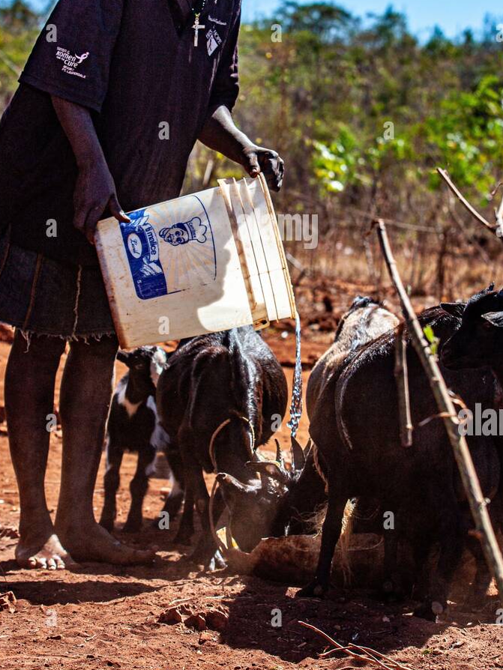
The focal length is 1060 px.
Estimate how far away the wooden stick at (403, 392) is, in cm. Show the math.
Edges: (398, 326), (407, 448)
True size: about 27.9 cm
Size in the image = sqrt((407 - 398)^2 + (448 - 326)^2) = 122 px
Depth = focal length * true size / size in the image = 1060 * 27.9 / 122 = 242.4 cm
